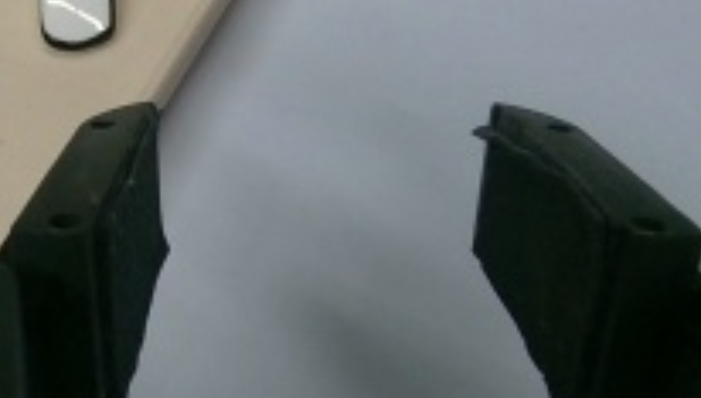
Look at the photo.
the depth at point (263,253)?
14.6 cm
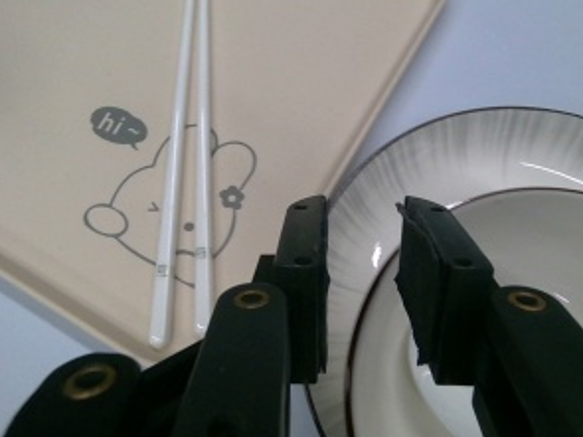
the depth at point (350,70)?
22.5 cm
